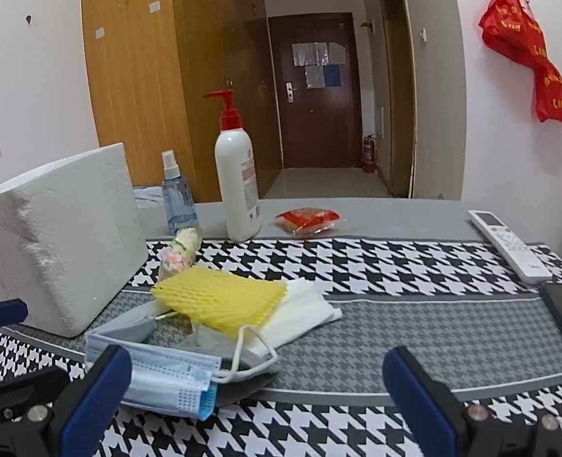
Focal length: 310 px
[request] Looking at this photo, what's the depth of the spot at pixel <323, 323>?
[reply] 24.8 cm
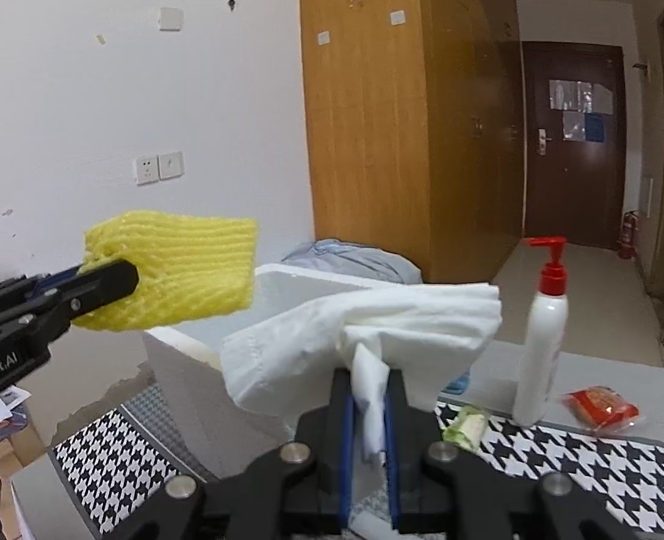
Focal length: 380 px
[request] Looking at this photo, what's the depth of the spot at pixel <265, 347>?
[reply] 12.7 cm
